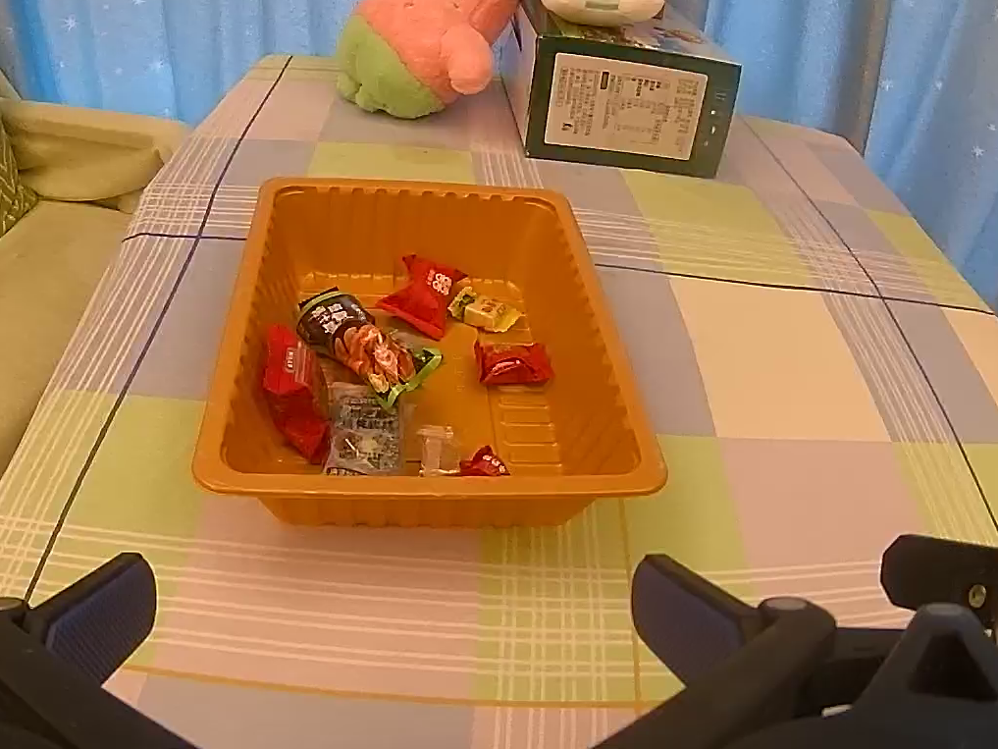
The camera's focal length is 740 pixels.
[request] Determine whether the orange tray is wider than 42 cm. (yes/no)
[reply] No
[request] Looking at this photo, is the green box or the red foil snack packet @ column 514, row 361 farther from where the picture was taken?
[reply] The green box
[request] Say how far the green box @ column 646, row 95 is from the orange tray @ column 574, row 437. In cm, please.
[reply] 40.3 cm
